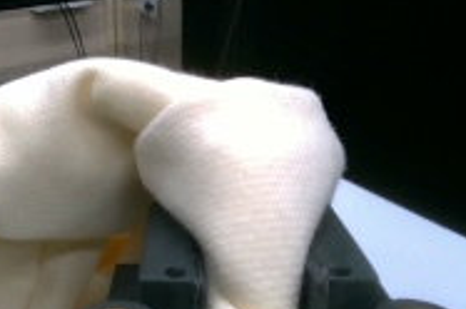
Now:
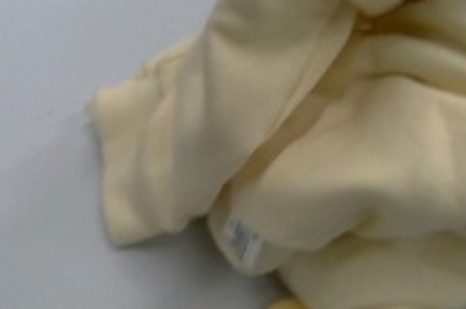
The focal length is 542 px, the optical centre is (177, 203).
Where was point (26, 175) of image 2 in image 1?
out of view
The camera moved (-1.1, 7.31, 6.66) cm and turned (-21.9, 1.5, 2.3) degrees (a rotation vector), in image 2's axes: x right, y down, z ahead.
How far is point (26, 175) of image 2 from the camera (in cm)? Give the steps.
Same point in image 1: out of view, so can't triangulate
Estimated depth ≈ 25.6 cm
